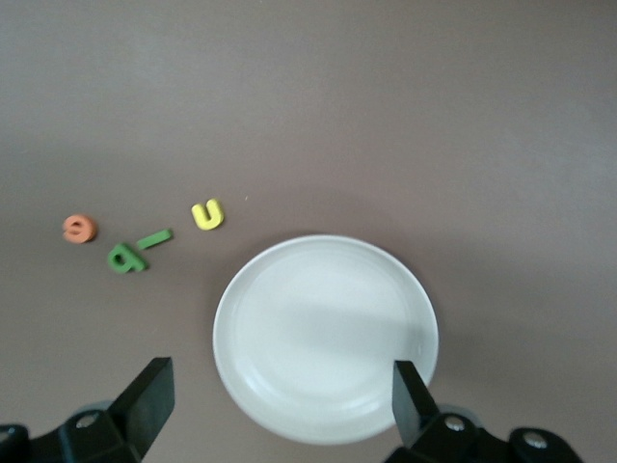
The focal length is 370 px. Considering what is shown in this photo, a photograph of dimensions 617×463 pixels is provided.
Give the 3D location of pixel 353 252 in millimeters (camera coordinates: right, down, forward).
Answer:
(36, 17, 321)

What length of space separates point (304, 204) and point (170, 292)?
154 mm

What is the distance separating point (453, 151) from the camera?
0.315 metres

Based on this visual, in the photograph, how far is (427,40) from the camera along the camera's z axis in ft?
0.985

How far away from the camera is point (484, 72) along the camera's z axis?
0.302 m

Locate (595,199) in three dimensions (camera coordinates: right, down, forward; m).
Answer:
(0.243, -0.029, 0.315)

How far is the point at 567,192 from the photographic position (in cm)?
31.6

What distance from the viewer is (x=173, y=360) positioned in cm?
36.9

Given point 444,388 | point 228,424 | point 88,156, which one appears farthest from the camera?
point 228,424

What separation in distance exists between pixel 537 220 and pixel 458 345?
0.437 feet

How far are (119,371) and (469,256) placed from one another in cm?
36.0

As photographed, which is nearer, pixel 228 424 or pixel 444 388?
pixel 444 388

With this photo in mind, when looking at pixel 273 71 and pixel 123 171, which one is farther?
pixel 123 171

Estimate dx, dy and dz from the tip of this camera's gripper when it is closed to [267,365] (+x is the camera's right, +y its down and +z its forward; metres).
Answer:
(-0.031, 0.067, 0.193)

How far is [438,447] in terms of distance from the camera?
0.095 metres

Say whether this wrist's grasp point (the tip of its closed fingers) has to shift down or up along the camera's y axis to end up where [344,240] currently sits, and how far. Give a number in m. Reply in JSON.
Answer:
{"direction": "up", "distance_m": 0.053}

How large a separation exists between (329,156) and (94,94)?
0.696 feet

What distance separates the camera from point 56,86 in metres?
0.324

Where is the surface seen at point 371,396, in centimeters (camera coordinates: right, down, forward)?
(5.8, 15.6, 35.4)

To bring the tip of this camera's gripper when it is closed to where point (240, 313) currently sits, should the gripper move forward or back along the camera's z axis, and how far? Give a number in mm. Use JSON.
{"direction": "forward", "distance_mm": 177}

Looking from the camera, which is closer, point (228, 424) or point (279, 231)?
point (279, 231)

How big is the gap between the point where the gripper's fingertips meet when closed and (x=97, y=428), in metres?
0.078

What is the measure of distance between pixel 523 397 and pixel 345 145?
0.961ft

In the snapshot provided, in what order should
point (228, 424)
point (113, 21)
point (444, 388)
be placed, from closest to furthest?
1. point (113, 21)
2. point (444, 388)
3. point (228, 424)

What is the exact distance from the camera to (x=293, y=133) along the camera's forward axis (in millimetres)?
320

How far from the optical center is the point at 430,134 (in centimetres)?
31.4

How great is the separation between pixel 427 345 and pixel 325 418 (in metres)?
0.123
